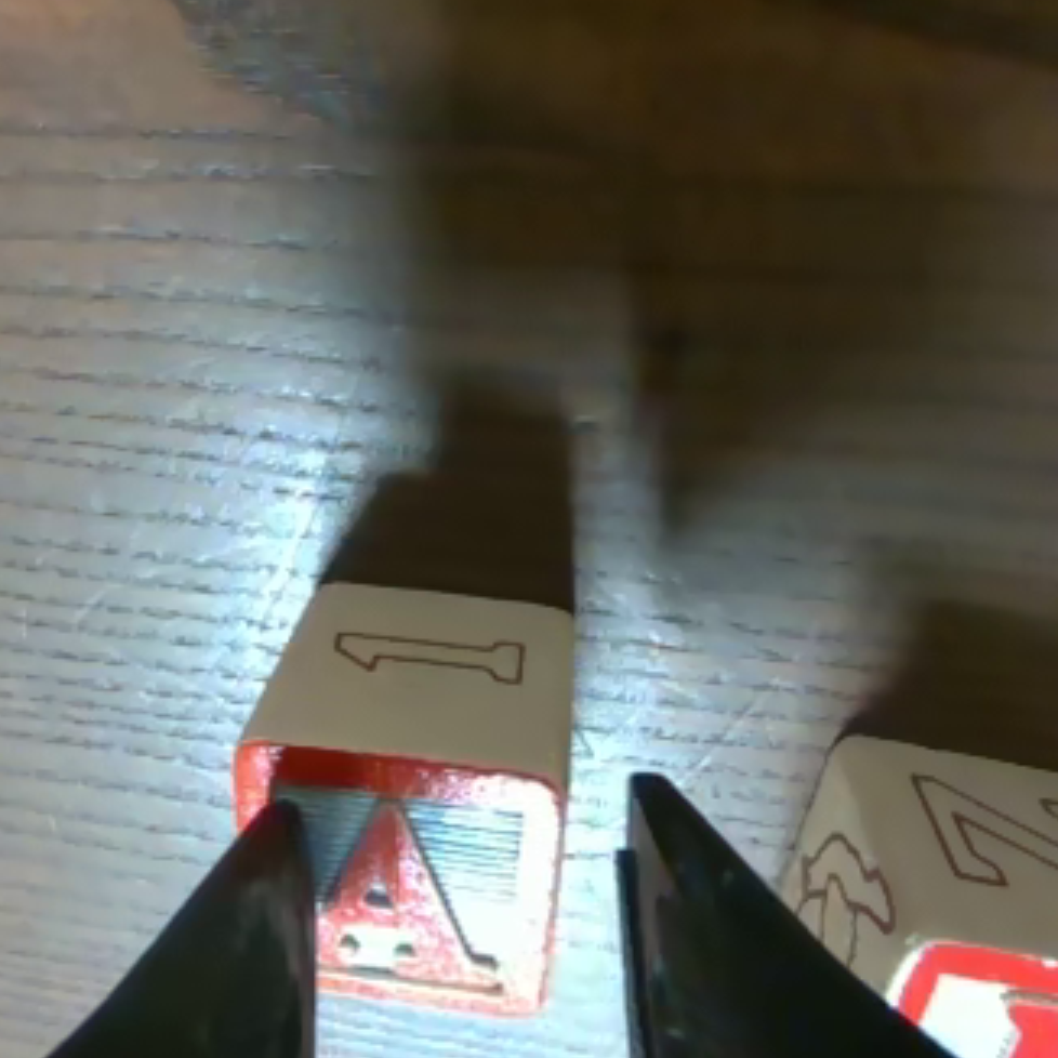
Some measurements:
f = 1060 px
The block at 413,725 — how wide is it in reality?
2.9 centimetres

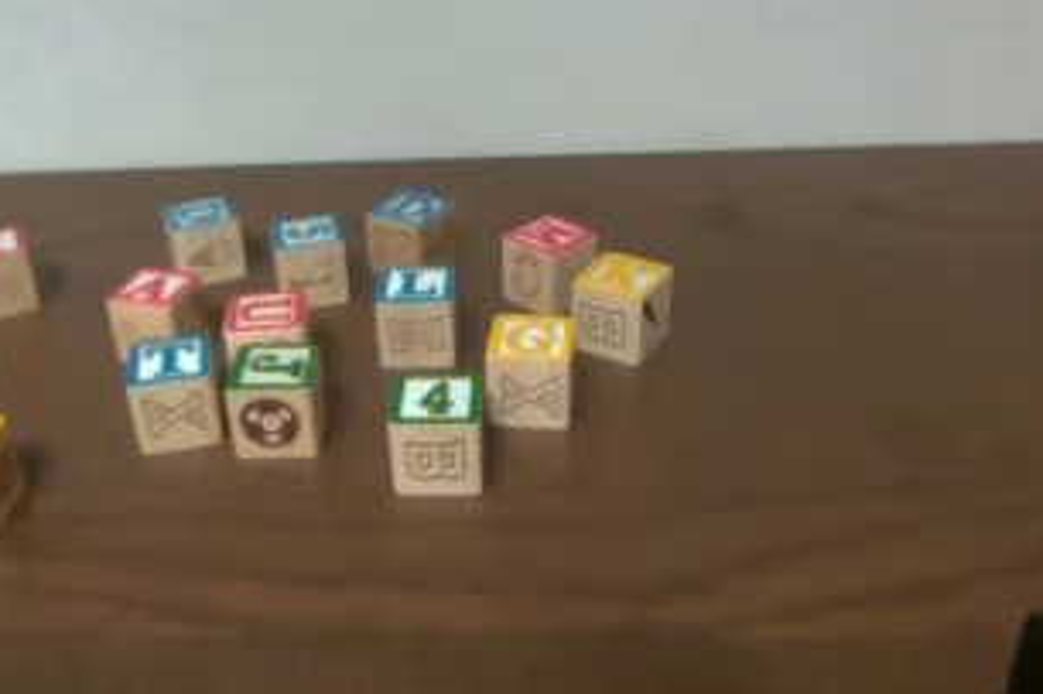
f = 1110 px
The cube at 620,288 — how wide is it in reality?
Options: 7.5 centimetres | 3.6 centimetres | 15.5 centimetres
3.6 centimetres

